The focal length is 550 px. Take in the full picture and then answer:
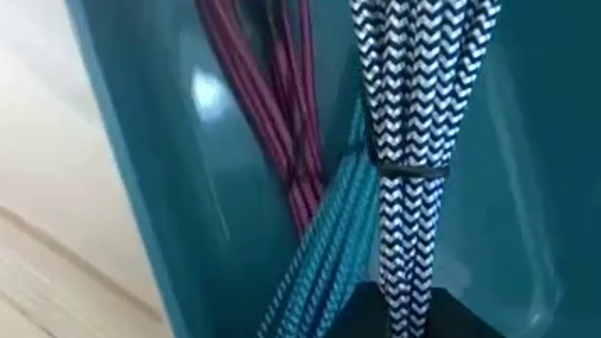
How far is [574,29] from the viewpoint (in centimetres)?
16.4

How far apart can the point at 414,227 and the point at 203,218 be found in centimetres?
9.7

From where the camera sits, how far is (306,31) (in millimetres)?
174

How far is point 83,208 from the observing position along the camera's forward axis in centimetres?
17.0

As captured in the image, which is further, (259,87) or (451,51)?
(259,87)

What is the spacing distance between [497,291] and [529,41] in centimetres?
8.6

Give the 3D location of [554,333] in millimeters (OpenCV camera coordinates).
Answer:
(89, 58, 182)

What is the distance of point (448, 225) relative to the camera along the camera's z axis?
7.24 inches

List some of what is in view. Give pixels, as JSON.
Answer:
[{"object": "black-and-white braided USB cable", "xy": [414, 61]}, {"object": "red cable", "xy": [254, 26]}, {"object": "thin tie", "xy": [412, 171]}, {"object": "teal cable", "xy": [316, 274]}]

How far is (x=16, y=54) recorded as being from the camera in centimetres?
17.0

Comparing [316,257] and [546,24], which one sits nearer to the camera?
[316,257]

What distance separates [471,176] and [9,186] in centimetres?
14.4

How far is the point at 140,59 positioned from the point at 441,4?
0.112 meters

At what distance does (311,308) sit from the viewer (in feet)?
0.472

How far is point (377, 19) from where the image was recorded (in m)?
0.078

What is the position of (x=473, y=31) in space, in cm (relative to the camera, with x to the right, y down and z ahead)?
(2.5, -1.9, 7.8)

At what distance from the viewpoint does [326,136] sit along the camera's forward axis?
175 millimetres
